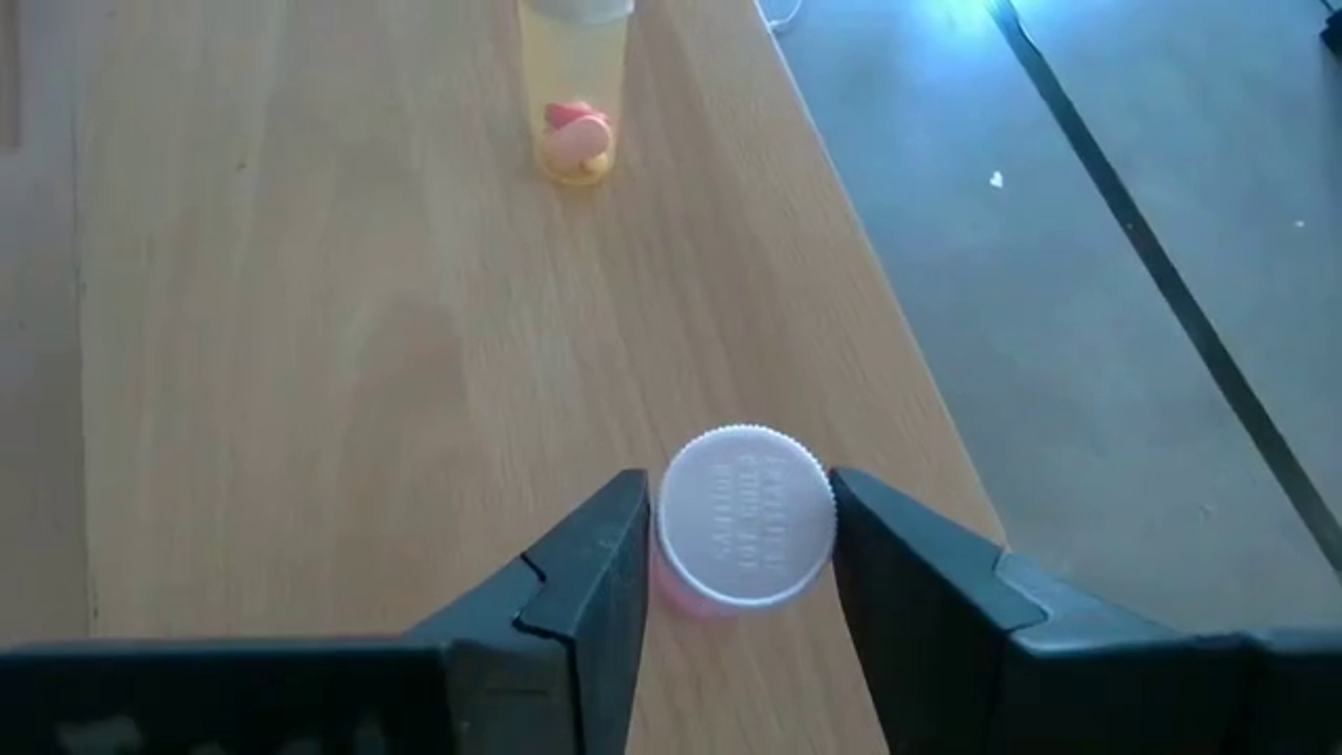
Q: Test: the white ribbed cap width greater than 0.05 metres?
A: no
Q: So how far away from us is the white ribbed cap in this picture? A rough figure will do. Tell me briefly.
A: About 0.09 metres from the camera.
